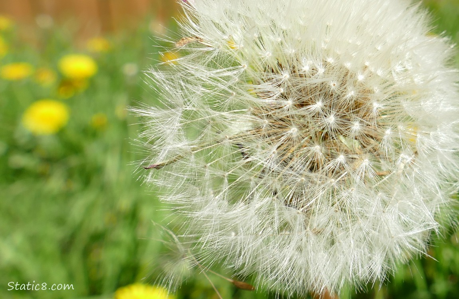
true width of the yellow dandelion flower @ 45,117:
4 centimetres
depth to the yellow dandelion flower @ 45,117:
42 centimetres
